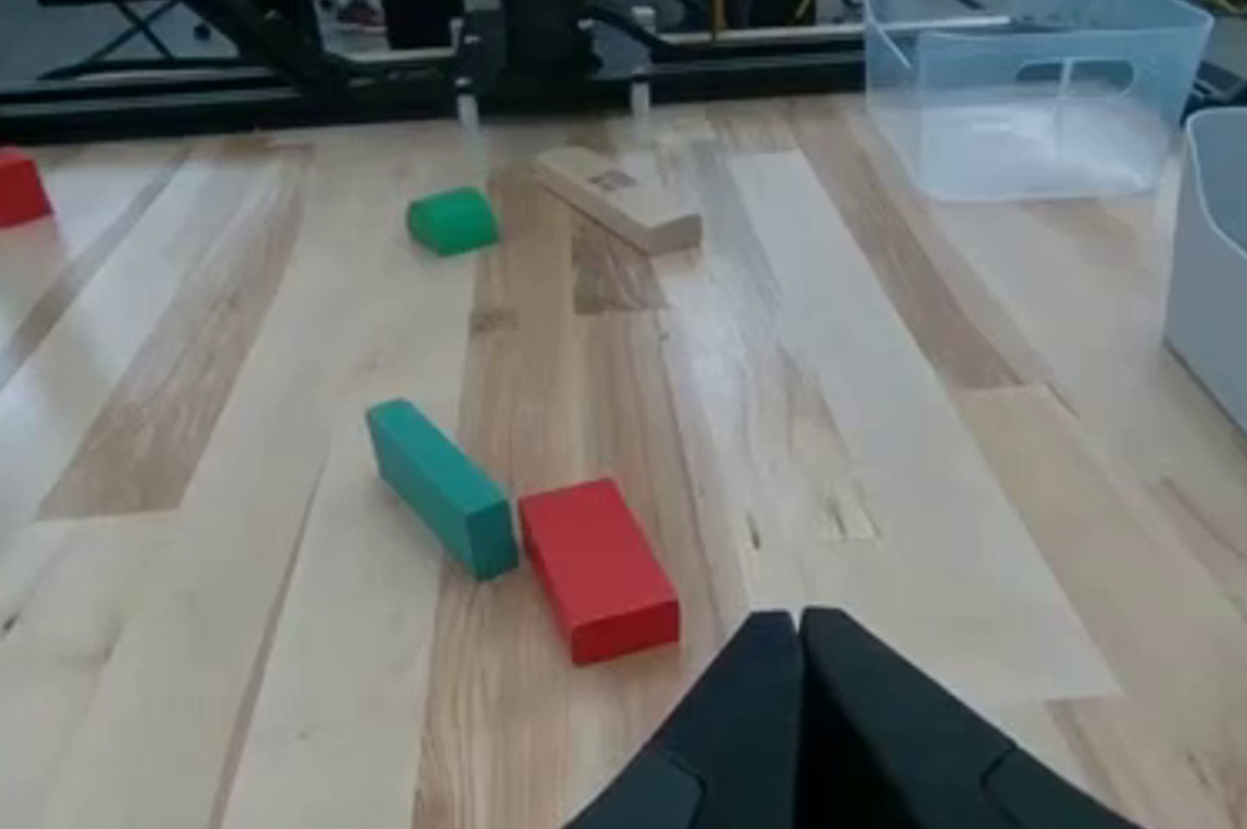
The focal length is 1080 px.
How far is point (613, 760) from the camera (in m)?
0.260
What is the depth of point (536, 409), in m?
0.393
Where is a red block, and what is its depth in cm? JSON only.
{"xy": [606, 586], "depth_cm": 29.0}
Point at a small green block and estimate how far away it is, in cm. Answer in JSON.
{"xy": [452, 222], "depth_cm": 50.6}
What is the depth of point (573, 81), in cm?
66.6
